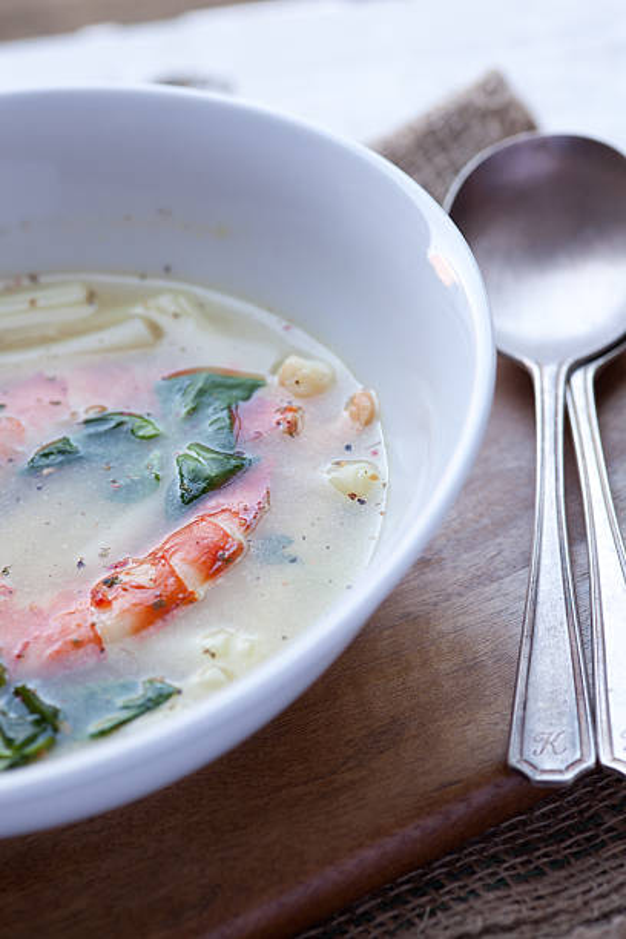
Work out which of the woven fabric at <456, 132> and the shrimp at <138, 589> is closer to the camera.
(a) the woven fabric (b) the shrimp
b
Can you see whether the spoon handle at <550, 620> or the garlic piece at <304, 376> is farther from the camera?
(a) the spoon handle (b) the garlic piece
b
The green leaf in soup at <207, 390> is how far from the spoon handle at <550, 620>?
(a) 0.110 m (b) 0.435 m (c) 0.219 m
a
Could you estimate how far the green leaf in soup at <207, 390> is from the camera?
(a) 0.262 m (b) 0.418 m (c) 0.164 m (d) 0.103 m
b
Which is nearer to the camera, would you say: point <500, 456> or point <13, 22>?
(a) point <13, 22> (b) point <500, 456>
b
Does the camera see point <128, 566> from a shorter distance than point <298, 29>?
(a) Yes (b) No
a
